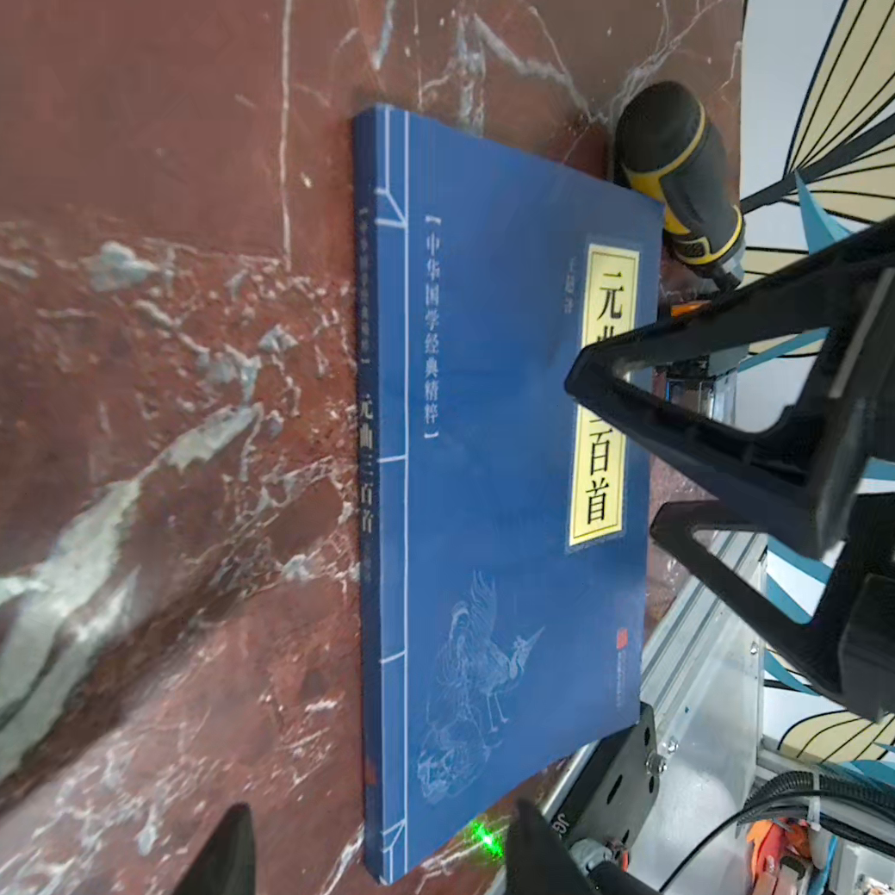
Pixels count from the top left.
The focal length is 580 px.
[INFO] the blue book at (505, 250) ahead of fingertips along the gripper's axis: 104 millimetres
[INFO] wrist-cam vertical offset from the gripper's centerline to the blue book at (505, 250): up: 73 millimetres
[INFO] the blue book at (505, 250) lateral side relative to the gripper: right
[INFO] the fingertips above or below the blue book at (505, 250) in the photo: below
